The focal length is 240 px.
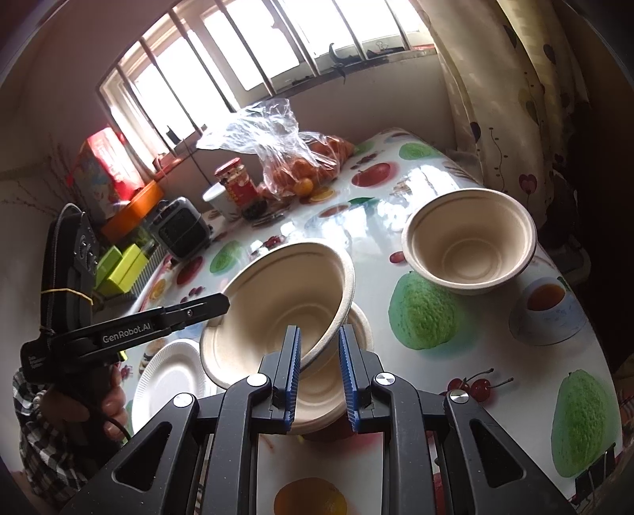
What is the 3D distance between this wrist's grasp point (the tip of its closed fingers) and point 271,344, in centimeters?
8.2

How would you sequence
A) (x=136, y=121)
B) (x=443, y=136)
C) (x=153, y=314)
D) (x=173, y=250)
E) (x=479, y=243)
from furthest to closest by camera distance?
(x=136, y=121), (x=443, y=136), (x=173, y=250), (x=479, y=243), (x=153, y=314)

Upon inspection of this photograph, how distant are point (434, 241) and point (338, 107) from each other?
0.544 m

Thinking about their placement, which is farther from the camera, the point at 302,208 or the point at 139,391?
the point at 302,208

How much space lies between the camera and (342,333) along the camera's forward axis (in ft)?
0.372

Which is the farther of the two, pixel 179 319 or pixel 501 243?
pixel 501 243

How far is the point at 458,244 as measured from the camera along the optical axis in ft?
0.767

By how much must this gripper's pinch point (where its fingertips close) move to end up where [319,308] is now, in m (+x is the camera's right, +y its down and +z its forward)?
(0.002, -0.004, 0.069)

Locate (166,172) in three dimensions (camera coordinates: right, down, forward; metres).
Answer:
(-0.555, -0.360, 0.727)

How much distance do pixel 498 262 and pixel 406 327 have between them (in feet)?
0.382

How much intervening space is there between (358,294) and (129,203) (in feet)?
2.618

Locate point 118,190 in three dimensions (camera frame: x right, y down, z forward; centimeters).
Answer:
(-68.8, -27.3, 60.7)

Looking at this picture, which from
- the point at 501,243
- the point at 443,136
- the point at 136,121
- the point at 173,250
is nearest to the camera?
the point at 501,243

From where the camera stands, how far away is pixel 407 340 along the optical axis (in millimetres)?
203

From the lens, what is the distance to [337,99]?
0.556m

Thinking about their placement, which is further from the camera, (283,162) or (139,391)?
(283,162)

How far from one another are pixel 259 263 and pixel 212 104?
698 millimetres

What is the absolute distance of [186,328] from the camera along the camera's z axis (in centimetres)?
35.9

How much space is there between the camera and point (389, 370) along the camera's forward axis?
7.59 inches

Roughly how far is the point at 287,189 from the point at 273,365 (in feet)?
1.472

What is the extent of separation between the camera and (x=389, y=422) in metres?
0.065

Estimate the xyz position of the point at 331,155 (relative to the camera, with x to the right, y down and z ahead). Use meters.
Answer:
(0.032, -0.246, 0.485)

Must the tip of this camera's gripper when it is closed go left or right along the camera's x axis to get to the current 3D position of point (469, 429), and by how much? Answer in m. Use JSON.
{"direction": "right", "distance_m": 0.043}

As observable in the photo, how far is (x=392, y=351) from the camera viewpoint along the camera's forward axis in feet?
0.667

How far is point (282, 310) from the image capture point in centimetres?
21.0

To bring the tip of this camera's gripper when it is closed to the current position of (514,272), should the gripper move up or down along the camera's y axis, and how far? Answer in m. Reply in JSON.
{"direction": "up", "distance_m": 0.034}

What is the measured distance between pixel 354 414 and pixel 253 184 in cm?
51.2
